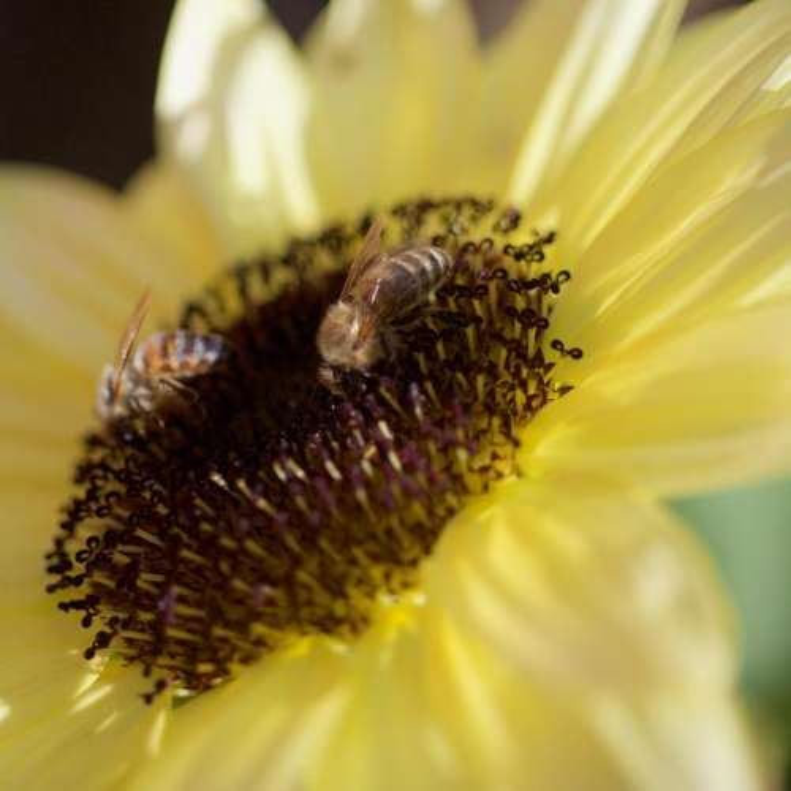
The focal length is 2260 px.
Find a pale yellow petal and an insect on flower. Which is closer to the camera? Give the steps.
Pale yellow petal: at (584, 589), depth: about 15.5 cm
Insect on flower: at (377, 302), depth: about 18.5 cm
Comparison: 15.5 < 18.5
Closer to the camera: pale yellow petal
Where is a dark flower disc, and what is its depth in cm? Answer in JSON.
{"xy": [309, 454], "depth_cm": 18.8}
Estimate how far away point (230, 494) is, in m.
0.19
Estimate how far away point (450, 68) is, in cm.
22.9
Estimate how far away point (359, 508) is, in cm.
18.1
